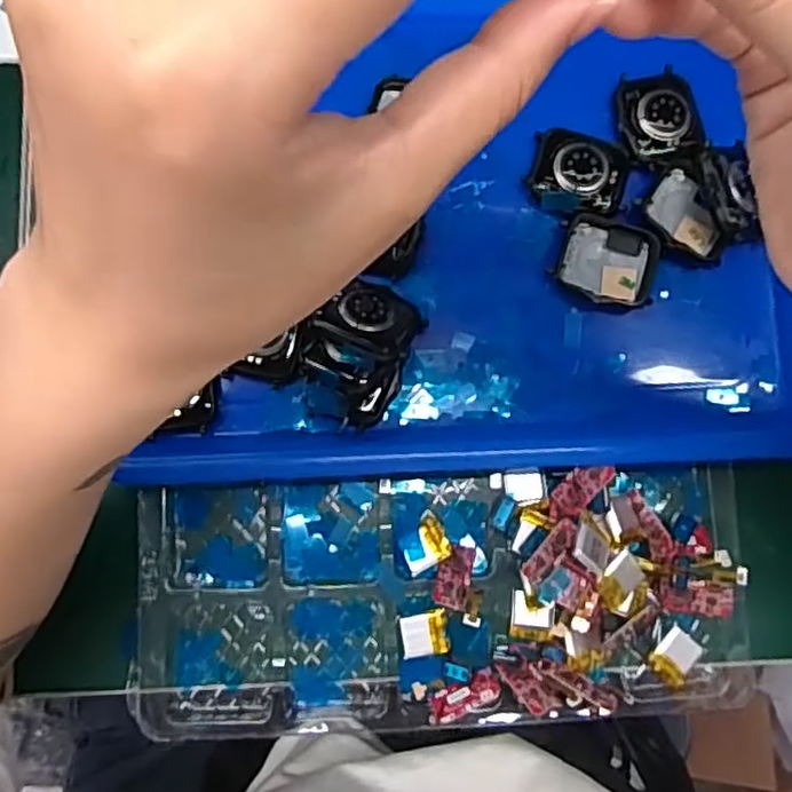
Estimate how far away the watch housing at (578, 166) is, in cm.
33.5
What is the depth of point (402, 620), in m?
0.30
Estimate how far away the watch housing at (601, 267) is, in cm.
33.3
